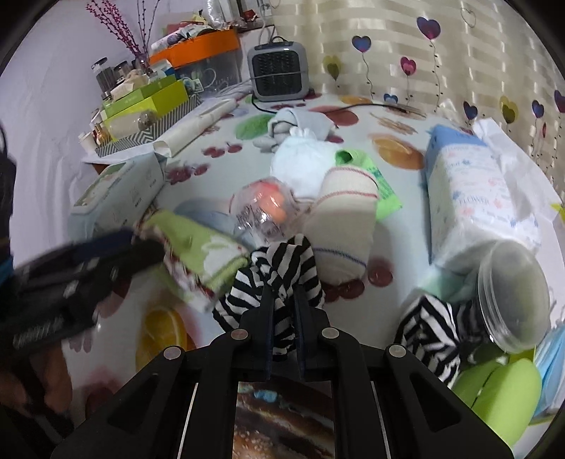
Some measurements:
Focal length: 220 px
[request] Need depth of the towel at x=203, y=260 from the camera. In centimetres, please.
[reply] 14.0 centimetres.
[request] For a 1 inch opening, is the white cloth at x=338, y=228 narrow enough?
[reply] Nope.
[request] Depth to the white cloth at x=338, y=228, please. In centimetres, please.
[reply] 12.5 centimetres.
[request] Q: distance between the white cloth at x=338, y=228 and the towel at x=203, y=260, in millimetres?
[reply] 90 millimetres.
